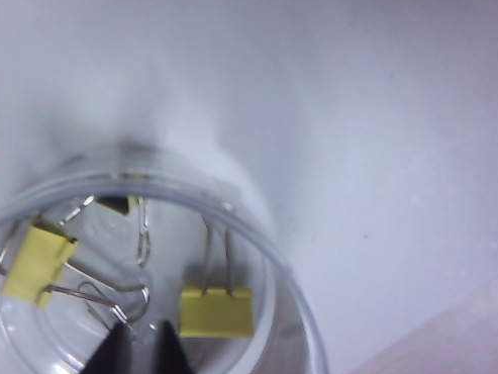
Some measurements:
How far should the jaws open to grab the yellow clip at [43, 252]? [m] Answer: 0.016 meters
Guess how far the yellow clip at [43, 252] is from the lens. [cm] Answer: 15.4 centimeters
